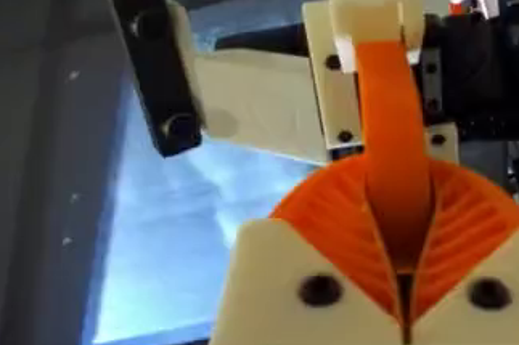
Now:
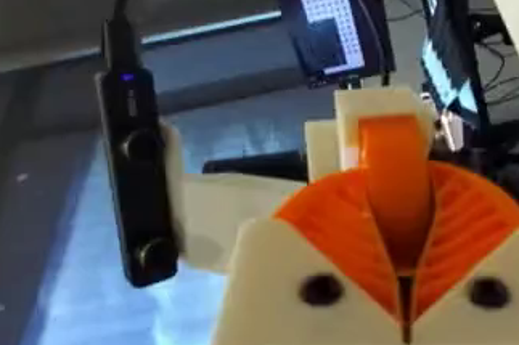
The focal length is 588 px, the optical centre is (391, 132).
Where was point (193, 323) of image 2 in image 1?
[247, 204]
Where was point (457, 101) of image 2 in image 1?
out of view
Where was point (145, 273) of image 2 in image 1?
[171, 144]
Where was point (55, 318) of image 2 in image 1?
[123, 202]
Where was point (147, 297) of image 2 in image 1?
[205, 181]
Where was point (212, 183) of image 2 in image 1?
[225, 61]
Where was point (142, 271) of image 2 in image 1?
[167, 142]
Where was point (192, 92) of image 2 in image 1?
out of view
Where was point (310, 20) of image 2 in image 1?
out of view
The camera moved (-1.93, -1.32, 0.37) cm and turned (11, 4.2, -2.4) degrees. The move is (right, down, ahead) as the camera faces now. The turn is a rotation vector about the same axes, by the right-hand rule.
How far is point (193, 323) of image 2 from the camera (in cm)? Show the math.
Match in image 1: (247, 204)
Lens distortion: small
Corrected for the turn = (247, 204) rotated by (-11, -4.2, 2.4) degrees = (187, 318)
Shift in x = 187 - 193 = -6 px, too small to triangulate
Estimated depth: about 211.6 cm
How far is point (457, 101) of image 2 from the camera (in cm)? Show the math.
Match in image 1: out of view, so can't triangulate
Estimated depth: about 89.8 cm
